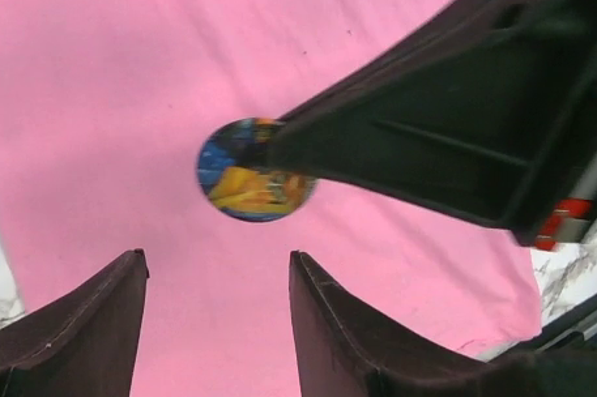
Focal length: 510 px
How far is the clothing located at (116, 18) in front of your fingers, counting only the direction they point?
The clothing located at (116, 18) is 20.4 cm ahead.

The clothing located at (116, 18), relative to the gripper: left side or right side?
I'd say left.

